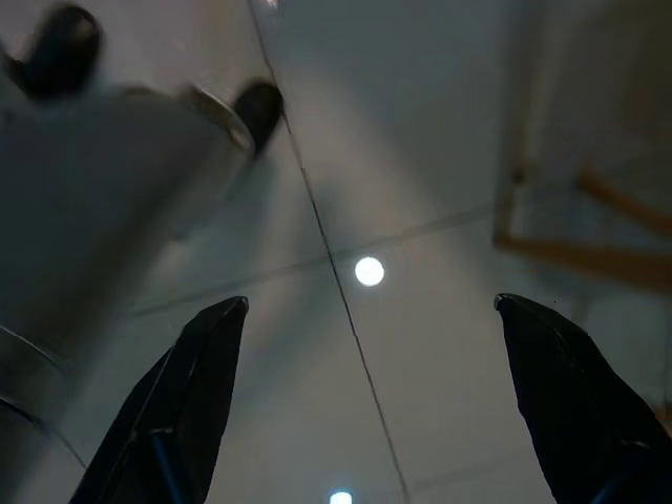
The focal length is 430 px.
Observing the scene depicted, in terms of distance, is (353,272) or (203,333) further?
(353,272)

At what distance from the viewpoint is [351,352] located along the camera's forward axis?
72.0 centimetres

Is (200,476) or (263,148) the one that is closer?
(200,476)

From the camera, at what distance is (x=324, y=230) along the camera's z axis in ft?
2.10

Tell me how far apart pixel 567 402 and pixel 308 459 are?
81.0 centimetres

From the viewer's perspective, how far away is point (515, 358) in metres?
0.10

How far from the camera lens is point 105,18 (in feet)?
1.76

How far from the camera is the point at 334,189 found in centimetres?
62.4

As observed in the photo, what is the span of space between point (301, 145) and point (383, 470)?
628 millimetres

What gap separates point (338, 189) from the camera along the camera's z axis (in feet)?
2.05

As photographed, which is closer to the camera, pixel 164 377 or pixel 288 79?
pixel 164 377

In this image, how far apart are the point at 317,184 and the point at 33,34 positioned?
402 millimetres

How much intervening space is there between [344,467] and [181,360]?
828mm

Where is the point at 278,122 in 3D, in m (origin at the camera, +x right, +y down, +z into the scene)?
(-0.077, -0.172, 0.585)

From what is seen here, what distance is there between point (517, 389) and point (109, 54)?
0.63 m

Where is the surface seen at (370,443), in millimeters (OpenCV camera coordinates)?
(67, 366, 792)

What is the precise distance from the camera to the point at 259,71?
22.24 inches

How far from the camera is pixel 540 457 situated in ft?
0.29

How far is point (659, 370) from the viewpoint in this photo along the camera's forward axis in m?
0.84

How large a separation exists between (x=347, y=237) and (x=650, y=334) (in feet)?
2.12

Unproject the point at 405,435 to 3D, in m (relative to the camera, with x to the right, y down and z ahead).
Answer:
(0.133, 0.350, 0.791)

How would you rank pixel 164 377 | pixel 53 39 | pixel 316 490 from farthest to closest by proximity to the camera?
pixel 316 490 > pixel 53 39 > pixel 164 377

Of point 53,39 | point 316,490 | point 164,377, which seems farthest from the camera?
point 316,490
